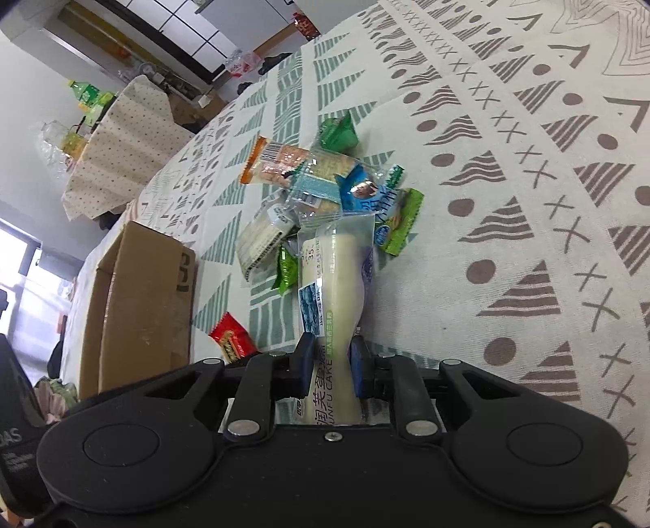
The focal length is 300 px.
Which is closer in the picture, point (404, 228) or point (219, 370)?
point (219, 370)

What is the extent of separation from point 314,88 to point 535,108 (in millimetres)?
284

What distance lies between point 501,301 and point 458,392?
0.087m

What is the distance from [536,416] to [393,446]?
0.035m

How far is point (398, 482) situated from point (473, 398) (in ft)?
0.110

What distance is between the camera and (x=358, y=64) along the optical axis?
0.316 meters

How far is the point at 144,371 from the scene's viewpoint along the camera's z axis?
22.2cm

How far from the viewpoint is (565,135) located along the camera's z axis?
14.0 cm

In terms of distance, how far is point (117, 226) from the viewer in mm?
795

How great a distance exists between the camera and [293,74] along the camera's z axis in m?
0.419

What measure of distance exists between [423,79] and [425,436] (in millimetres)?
290

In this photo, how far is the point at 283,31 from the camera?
1928mm

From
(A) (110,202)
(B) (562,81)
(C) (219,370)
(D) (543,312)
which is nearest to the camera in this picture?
(C) (219,370)

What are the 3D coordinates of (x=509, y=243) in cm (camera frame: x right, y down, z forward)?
(9.7, -1.3, 14.7)

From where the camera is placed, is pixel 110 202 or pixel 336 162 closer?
pixel 336 162

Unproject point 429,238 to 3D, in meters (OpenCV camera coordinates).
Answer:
(0.059, -0.018, 0.178)

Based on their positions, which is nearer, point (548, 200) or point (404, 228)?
point (548, 200)

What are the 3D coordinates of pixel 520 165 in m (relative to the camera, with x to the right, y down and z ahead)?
(0.118, -0.064, 0.158)

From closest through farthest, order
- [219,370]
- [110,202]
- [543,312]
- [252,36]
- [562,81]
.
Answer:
[219,370], [543,312], [562,81], [110,202], [252,36]

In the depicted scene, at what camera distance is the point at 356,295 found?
13.6cm

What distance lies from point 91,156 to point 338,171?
933mm

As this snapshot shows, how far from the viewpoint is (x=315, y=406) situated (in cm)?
12.1

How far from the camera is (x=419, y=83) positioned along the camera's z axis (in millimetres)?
240
